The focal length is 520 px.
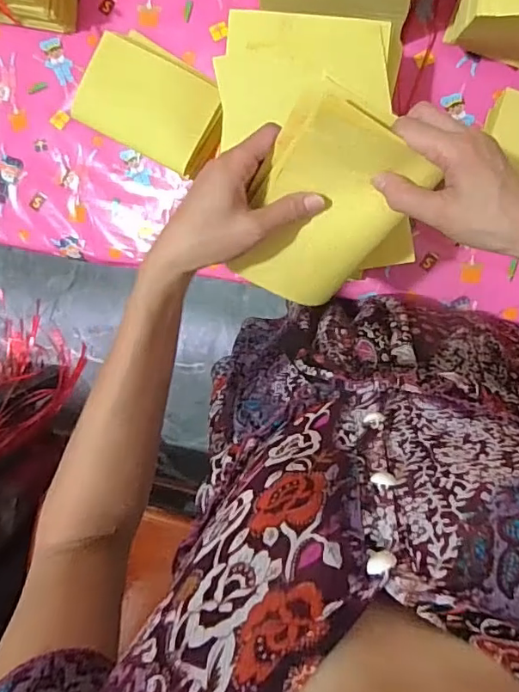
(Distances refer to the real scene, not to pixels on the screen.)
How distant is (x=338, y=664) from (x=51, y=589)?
0.225 metres

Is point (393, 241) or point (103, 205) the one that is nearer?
point (393, 241)

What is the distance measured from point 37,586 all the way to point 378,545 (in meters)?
0.235

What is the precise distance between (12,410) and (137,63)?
953 mm

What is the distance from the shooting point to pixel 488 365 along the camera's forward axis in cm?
44.8

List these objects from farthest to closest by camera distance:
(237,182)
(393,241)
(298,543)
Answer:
(393,241) > (237,182) > (298,543)

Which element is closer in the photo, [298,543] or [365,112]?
[298,543]

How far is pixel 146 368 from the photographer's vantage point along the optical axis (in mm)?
389

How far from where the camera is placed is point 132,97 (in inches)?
23.02

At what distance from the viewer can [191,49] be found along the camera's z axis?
1.962ft

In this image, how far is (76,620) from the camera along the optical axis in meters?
0.372

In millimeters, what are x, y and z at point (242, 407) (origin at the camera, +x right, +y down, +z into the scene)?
(-12, 51, 492)

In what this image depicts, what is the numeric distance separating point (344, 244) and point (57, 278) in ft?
4.247

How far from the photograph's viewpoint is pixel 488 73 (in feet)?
1.766

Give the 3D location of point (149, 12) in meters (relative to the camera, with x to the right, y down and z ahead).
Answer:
(-0.134, -0.408, 0.591)

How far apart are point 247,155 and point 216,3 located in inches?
14.05

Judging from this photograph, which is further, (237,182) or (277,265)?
(277,265)

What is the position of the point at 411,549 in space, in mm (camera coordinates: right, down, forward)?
(68, 86, 237)

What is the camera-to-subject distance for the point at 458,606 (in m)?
0.209

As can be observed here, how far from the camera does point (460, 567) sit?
225 millimetres

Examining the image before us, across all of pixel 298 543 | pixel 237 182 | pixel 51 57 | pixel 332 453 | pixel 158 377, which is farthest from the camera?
pixel 51 57

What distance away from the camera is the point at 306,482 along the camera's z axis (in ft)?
0.882

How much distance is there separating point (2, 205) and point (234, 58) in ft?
1.215
